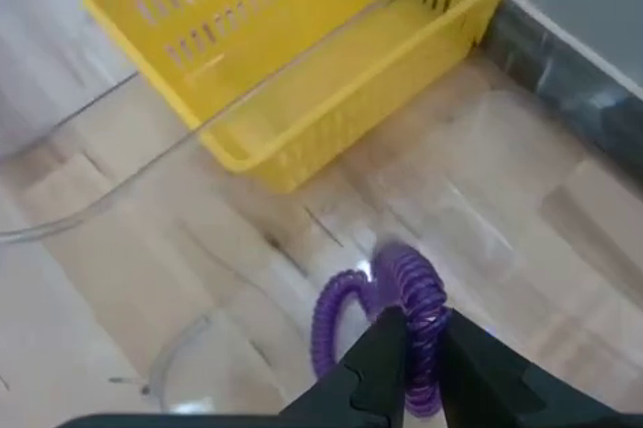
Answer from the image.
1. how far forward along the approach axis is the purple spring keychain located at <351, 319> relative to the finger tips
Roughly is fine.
7 cm
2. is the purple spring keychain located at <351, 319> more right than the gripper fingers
no
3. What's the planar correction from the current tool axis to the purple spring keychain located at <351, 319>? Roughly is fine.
2 cm to the left / 4 cm down
